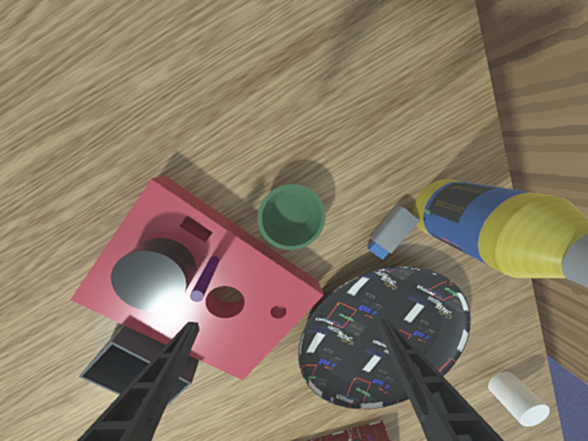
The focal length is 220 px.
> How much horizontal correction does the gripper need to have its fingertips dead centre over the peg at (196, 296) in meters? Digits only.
0.058
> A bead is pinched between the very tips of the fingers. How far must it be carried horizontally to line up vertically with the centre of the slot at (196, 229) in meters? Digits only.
0.067
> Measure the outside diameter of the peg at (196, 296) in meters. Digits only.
0.008
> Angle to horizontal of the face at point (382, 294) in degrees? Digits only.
0
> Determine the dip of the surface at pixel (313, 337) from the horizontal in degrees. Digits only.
21
